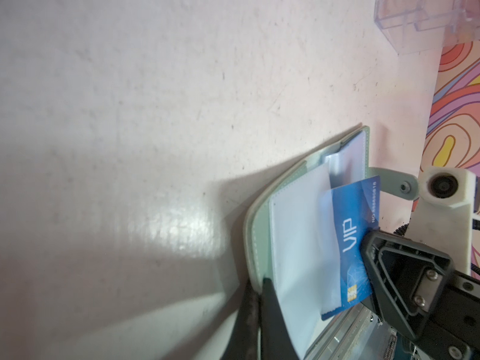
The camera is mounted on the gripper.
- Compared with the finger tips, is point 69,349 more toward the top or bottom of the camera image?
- Point 69,349 is nearer the bottom of the camera image than the finger tips.
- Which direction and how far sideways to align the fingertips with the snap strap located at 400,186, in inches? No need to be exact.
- Maybe 5 inches right.
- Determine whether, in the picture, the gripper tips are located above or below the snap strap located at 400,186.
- The gripper tips appear below the snap strap located at 400,186 in the picture.
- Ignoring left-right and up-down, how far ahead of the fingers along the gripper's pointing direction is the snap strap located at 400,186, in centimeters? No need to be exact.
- About 9 centimeters, forward only.
